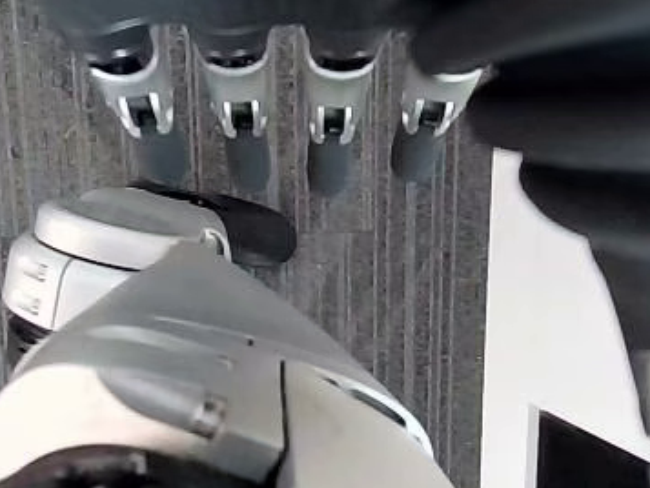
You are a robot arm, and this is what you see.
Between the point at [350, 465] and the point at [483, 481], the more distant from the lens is the point at [483, 481].
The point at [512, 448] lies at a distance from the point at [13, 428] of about 63.2 cm.
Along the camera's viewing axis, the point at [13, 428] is 8.9 cm out.
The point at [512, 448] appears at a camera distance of 62.5 cm.
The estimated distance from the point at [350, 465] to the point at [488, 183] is 62.4 cm.
